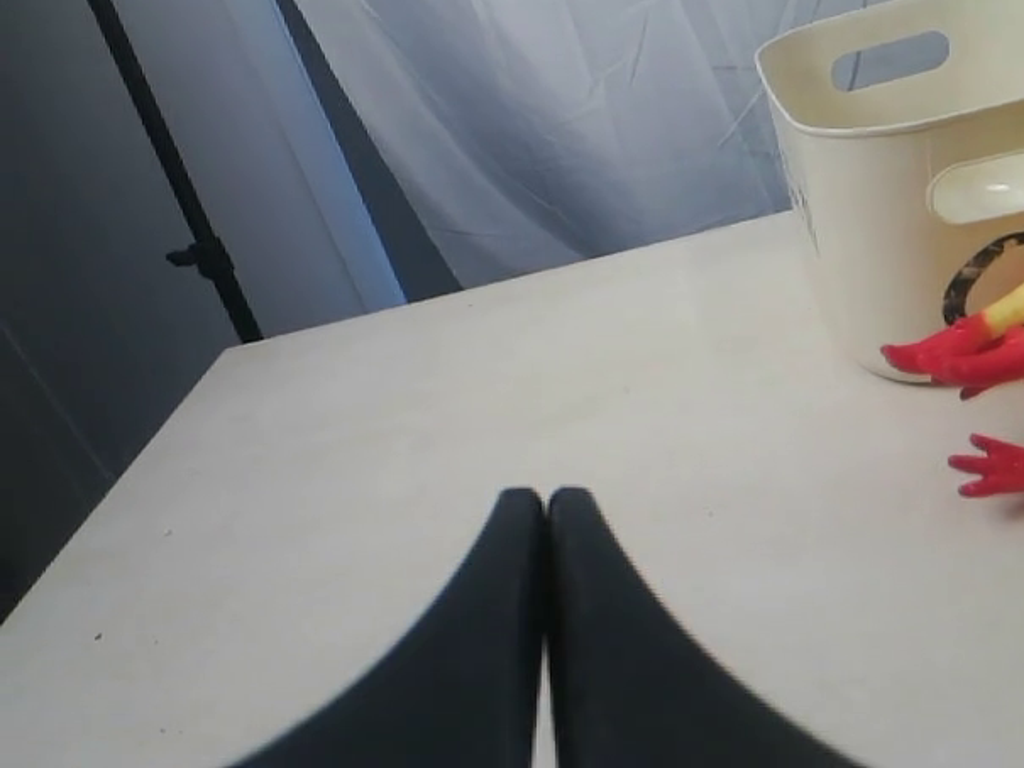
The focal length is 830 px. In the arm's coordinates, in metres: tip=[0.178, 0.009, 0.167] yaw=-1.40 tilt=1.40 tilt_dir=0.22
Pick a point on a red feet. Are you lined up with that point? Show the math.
Red feet: at (955, 347)
Spot straight below the gripper: below the picture
Gap right in the picture ≈ 0.131 m
Gap up in the picture ≈ 0.190 m
Picture right, in the arm's axes = (cos(yaw), sin(yaw)) = (cos(-1.40), sin(-1.40)) = (0.170, -0.985)
Picture up, in the arm's axes = (-sin(yaw), cos(yaw)) = (0.985, 0.170)
Move = gap right × picture right + gap up × picture up = 0.131 × (0.170, -0.985) + 0.190 × (0.985, 0.170) = (0.209, -0.097) m
New position = tip + move = (0.178, 0.009) + (0.209, -0.097) = (0.387, -0.088) m
Length of the move = √(0.209² + (-0.097)²) = 0.230 m
Lined up (within 0.02 m)? 0.230 ≥ 0.02, so no
